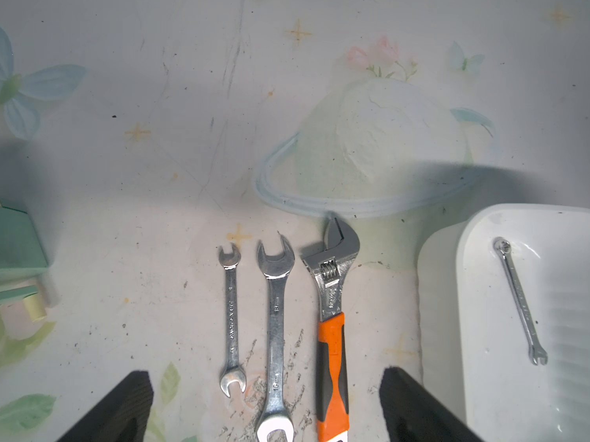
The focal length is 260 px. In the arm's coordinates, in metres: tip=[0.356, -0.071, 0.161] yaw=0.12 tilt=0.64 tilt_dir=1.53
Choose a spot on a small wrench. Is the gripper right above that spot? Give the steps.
Small wrench: at (539, 357)
Where the gripper would land: (246, 307)
Offset right in the picture ≈ 0.294 m
Offset up in the picture ≈ -0.051 m
Picture right, in the arm's axes = (cos(yaw), sin(yaw)) = (cos(0.12), sin(0.12)) = (0.993, 0.120)
Picture up, in the arm's axes = (-sin(yaw), cos(yaw)) = (-0.120, 0.993)
Move = offset right * picture right + offset up * picture up = 0.294 * (0.993, 0.120) + (-0.051) * (-0.120, 0.993) = (0.298, -0.015) m
Goal = tip + move = (0.356, -0.071) + (0.298, -0.015) = (0.654, -0.086) m
Length of the move = sqrt(0.298^2 + (-0.015)^2) = 0.298 m
Lined up (within 0.02 m)? 0.298 >= 0.02, so no
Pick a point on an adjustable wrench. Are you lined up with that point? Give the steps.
Adjustable wrench: at (329, 264)
Where the gripper would land: (246, 307)
Offset right in the picture ≈ 0.076 m
Offset up in the picture ≈ 0.036 m
Picture right, in the arm's axes = (cos(yaw), sin(yaw)) = (cos(0.12), sin(0.12)) = (0.993, 0.120)
Picture up, in the arm's axes = (-sin(yaw), cos(yaw)) = (-0.120, 0.993)
Move = offset right * picture right + offset up * picture up = 0.076 * (0.993, 0.120) + 0.036 * (-0.120, 0.993) = (0.071, 0.045) m
Goal = tip + move = (0.356, -0.071) + (0.071, 0.045) = (0.427, -0.026) m
Length of the move = sqrt(0.071^2 + 0.045^2) = 0.084 m
Lined up (within 0.02 m)? 0.084 >= 0.02, so no
